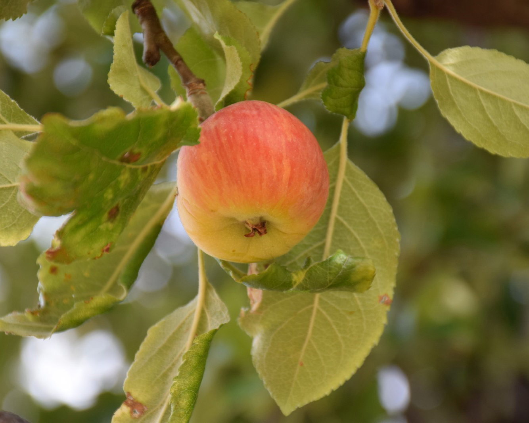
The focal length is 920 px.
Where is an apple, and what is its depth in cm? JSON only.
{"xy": [251, 183], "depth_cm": 31.5}
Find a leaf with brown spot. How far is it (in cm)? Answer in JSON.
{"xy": [100, 172], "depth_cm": 29.0}
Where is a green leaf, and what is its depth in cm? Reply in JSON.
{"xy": [328, 318], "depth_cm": 39.5}
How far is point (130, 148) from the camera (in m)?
0.292
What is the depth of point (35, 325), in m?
0.371
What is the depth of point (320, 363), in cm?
39.4
